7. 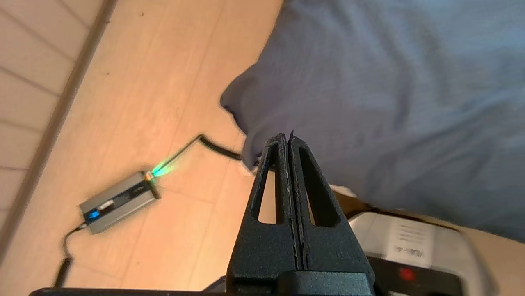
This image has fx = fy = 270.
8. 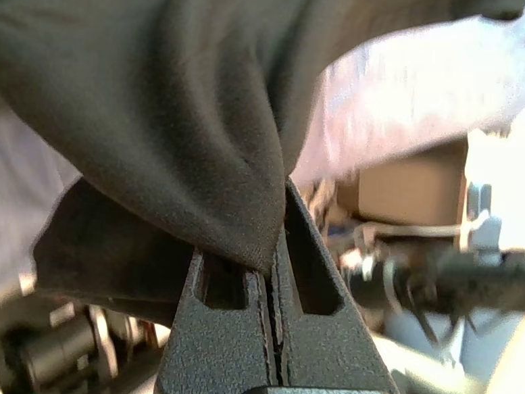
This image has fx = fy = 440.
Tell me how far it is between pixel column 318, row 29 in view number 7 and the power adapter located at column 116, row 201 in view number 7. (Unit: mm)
910
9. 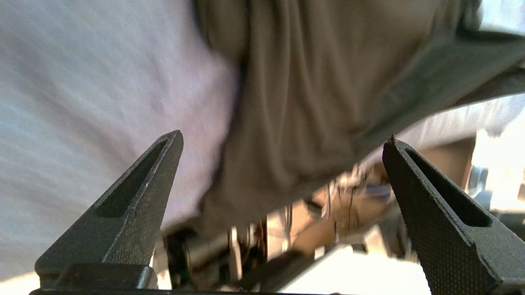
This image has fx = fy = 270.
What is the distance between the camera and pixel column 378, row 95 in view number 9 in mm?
342
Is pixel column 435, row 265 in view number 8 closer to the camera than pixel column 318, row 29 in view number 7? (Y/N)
N
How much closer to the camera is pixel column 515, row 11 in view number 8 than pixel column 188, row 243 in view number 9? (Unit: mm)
221
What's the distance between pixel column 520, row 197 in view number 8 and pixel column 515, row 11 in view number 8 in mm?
1124
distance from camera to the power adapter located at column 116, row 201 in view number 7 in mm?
941
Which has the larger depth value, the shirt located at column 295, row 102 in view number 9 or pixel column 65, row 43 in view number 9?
shirt located at column 295, row 102 in view number 9
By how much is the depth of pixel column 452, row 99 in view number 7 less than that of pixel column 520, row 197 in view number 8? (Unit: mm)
1040
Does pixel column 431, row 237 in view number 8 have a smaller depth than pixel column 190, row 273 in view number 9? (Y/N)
N
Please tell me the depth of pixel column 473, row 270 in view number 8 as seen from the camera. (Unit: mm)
552
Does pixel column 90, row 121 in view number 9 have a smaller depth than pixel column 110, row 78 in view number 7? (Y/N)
Y
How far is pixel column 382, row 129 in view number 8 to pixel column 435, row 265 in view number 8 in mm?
215
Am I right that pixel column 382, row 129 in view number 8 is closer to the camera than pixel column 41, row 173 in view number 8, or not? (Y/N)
N
